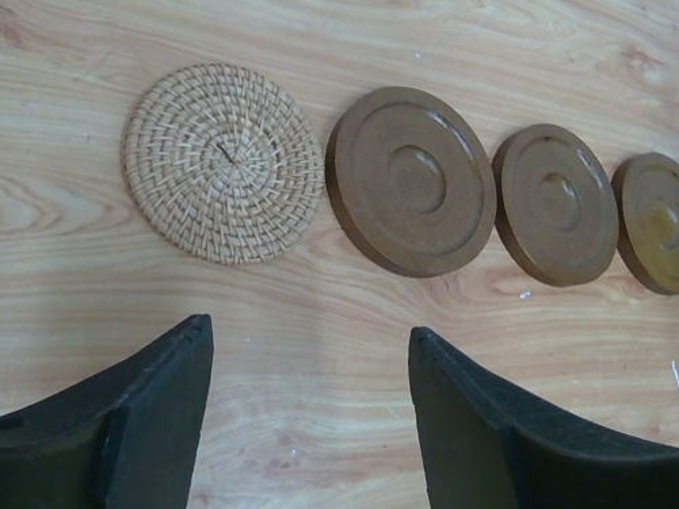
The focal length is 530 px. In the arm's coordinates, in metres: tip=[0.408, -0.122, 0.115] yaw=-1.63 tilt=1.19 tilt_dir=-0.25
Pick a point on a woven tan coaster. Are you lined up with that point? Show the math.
Woven tan coaster: at (224, 163)
Going straight down, the gripper lands at: (215, 363)
Error right in the picture ~ -0.006 m
Error up in the picture ~ 0.094 m
Picture right, in the arm's axes = (cos(yaw), sin(yaw)) = (cos(-1.63), sin(-1.63)) = (-0.059, -0.998)
Picture up, in the arm's axes = (-sin(yaw), cos(yaw)) = (0.998, -0.059)
Move = error right * picture right + error up * picture up = -0.006 * (-0.059, -0.998) + 0.094 * (0.998, -0.059) = (0.094, 0.000) m
Target = tip + move = (0.408, -0.122) + (0.094, 0.000) = (0.502, -0.122) m
Length of the move = sqrt(0.094**2 + 0.000**2) = 0.094 m
Lined up (within 0.02 m)? 0.094 >= 0.02, so no
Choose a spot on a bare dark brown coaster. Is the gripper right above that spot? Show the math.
Bare dark brown coaster: at (666, 240)
Going straight down, the gripper lands at: (215, 363)
Error right in the picture ~ 0.334 m
Error up in the picture ~ 0.110 m
Picture right, in the arm's axes = (cos(yaw), sin(yaw)) = (cos(-1.63), sin(-1.63)) = (-0.059, -0.998)
Picture up, in the arm's axes = (-sin(yaw), cos(yaw)) = (0.998, -0.059)
Move = error right * picture right + error up * picture up = 0.334 * (-0.059, -0.998) + 0.110 * (0.998, -0.059) = (0.090, -0.340) m
Target = tip + move = (0.408, -0.122) + (0.090, -0.340) = (0.498, -0.462) m
Length of the move = sqrt(0.090**2 + (-0.340)**2) = 0.352 m
Lined up (within 0.02 m)? 0.352 >= 0.02, so no
